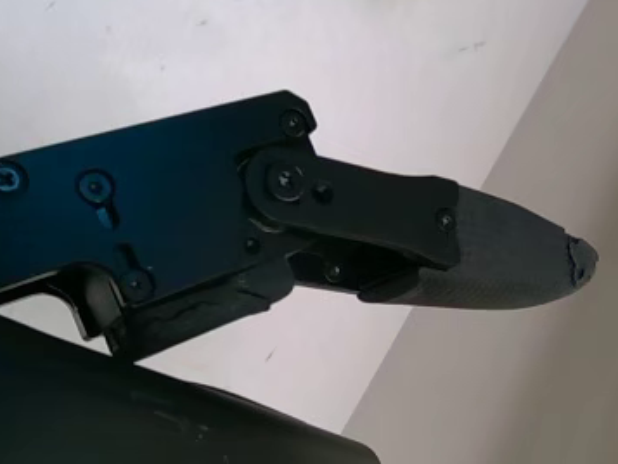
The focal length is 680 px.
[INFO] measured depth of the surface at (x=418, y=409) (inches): 33
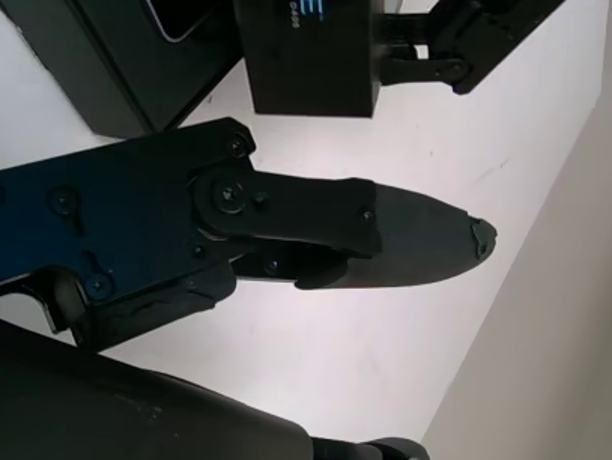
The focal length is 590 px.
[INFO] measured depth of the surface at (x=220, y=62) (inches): 9
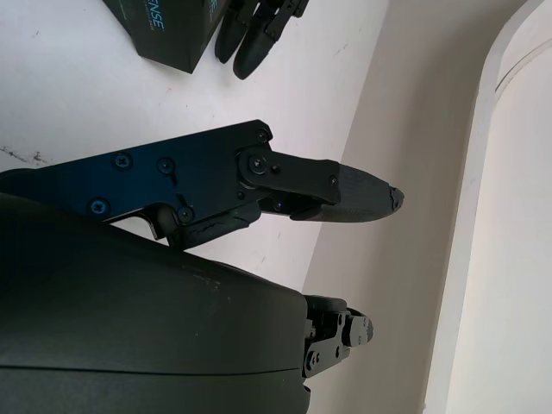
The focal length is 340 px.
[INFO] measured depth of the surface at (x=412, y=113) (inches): 35
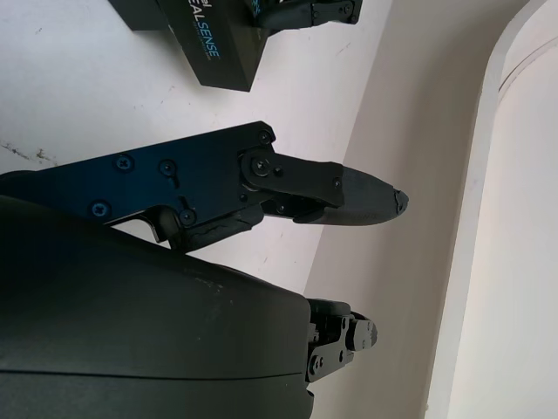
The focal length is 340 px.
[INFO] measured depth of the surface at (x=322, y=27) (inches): 19
